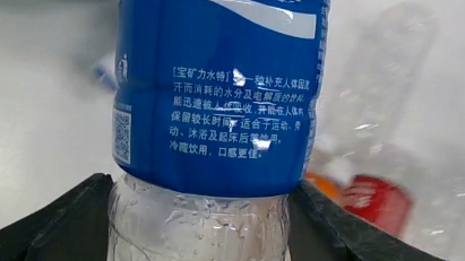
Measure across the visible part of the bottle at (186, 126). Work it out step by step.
Real span ≈ 5.6 cm
Endpoints: (113, 121), (312, 136)
Span in the image = √((312 - 113)² + (136 - 121)²) = 200 px
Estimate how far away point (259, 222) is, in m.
0.125
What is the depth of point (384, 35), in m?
0.516
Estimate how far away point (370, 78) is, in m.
0.492
